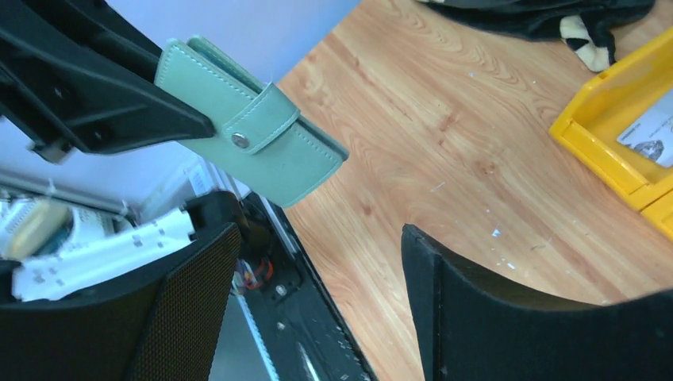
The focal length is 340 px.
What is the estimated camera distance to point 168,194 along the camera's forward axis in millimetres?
731

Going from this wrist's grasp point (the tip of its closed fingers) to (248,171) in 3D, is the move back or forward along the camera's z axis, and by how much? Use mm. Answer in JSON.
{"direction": "forward", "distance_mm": 61}

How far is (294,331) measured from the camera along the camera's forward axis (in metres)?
0.488

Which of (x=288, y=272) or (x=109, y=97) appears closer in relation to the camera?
(x=109, y=97)

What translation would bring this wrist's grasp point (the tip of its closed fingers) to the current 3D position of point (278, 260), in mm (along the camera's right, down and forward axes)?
(-80, 94, 386)

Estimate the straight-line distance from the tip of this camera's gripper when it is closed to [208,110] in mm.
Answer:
92

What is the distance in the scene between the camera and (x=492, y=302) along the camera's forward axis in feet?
0.221

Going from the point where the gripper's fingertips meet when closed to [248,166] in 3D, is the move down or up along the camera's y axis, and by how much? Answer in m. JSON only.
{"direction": "up", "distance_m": 0.033}

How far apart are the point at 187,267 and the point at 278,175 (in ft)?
0.374

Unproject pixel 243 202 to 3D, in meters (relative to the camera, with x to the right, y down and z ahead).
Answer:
(-0.160, 0.024, 0.608)

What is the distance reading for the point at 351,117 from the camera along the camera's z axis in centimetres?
56.7

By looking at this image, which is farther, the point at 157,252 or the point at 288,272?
the point at 288,272

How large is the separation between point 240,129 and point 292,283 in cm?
37.3

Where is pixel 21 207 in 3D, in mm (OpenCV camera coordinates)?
(-626, 38, 679)

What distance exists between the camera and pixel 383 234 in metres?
0.475

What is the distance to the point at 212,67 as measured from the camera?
0.533 feet

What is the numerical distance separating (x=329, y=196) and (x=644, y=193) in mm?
370

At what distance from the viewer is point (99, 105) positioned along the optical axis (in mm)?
188

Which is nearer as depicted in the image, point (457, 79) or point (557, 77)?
point (557, 77)

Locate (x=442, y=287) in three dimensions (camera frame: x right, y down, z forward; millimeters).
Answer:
(31, 28, 95)

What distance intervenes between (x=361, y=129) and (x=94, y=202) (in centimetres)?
56.2

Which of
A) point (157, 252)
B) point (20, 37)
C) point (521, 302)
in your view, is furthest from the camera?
point (157, 252)

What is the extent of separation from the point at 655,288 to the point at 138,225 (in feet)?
2.801

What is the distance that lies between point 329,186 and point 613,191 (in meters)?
0.356

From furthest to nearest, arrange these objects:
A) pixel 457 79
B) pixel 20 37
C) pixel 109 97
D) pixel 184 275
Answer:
1. pixel 457 79
2. pixel 109 97
3. pixel 20 37
4. pixel 184 275

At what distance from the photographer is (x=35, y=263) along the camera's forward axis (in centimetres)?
38.8

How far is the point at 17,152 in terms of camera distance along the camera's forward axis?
0.563 metres
